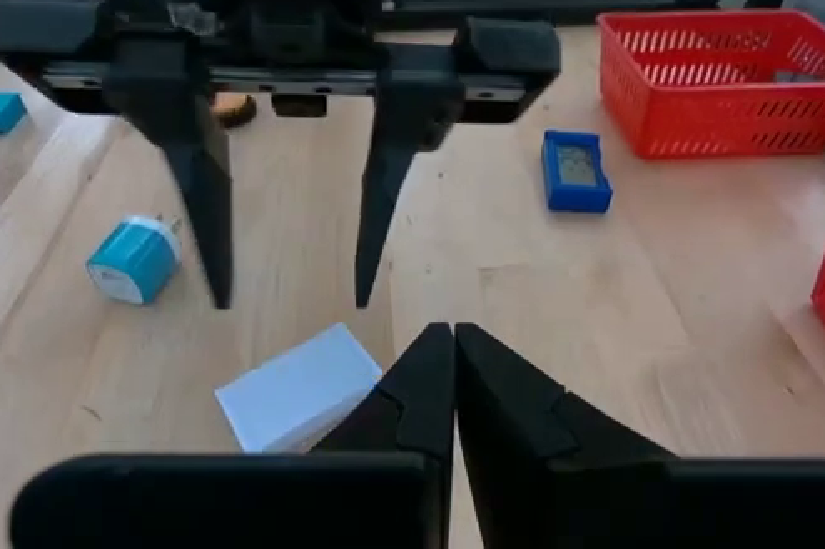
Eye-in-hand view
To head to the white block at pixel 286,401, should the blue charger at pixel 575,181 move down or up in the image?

down

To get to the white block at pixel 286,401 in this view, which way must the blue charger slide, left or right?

left

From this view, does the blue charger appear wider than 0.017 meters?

yes

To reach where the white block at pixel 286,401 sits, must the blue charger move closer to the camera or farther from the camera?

closer

